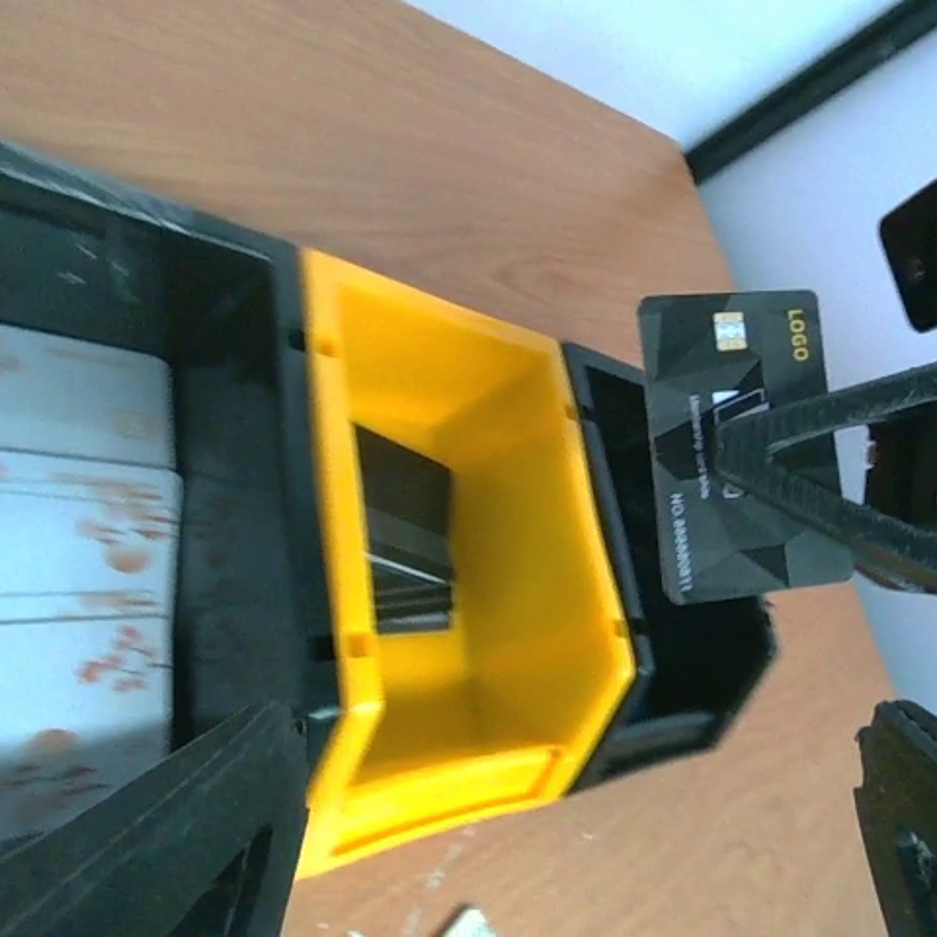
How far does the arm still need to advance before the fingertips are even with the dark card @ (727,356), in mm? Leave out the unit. 142
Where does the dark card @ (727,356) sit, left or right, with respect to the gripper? right
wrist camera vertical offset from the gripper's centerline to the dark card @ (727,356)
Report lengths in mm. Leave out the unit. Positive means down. -10
